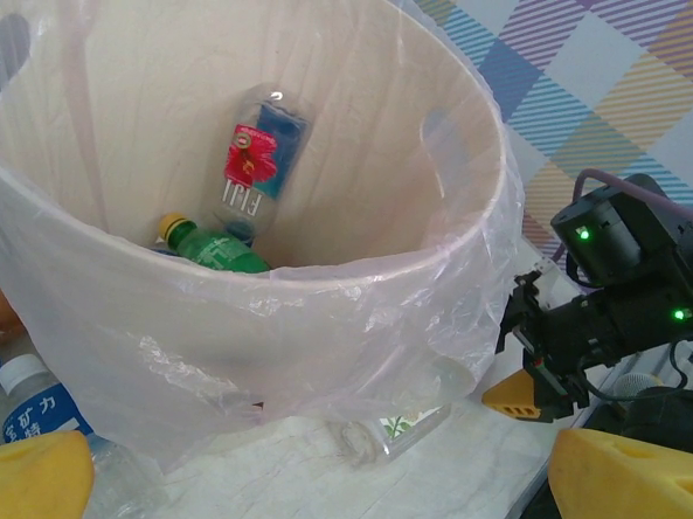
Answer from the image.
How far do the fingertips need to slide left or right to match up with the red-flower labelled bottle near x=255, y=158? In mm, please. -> left: 47 millimetres
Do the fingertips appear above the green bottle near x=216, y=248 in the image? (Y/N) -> N
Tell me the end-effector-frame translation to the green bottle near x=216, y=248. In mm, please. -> left: 83 millimetres, down: 70 millimetres, forward: 288 millimetres
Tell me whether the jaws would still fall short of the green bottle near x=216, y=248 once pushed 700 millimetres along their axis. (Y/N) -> N
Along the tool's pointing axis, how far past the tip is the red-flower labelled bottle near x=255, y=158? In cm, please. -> approx. 29.1 centimetres
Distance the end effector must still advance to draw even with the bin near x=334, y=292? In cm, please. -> approx. 6.6 centimetres
